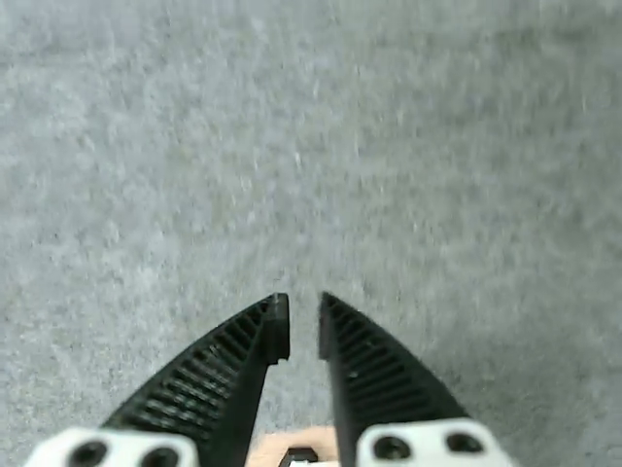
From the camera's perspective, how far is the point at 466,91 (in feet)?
0.70

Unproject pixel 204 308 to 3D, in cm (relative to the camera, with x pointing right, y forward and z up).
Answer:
(-5.2, 24.0, -4.3)

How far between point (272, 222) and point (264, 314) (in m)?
0.11

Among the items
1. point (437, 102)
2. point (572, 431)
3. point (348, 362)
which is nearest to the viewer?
point (348, 362)

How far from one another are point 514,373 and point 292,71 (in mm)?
194

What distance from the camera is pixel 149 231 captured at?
0.23 metres

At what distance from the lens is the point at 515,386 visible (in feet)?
0.78

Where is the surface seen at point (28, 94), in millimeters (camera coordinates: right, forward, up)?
(-139, 227, 69)

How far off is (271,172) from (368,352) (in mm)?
139

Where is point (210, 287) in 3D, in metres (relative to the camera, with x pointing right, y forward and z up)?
(-0.048, 0.237, -0.031)

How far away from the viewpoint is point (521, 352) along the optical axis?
0.765ft

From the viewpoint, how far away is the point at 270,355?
0.399 feet

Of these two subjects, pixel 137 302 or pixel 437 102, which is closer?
pixel 437 102

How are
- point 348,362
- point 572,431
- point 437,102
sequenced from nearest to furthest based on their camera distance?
point 348,362 < point 437,102 < point 572,431

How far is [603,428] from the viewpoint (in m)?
0.24

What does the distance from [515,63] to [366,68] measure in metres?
0.07

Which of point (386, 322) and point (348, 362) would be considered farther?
point (386, 322)

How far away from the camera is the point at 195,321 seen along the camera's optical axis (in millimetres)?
241

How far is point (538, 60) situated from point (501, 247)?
3.57 inches

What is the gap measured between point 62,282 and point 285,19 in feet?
0.59

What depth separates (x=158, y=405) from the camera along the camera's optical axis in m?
0.09

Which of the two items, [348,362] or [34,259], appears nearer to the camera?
[348,362]

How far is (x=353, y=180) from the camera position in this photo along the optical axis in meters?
0.22
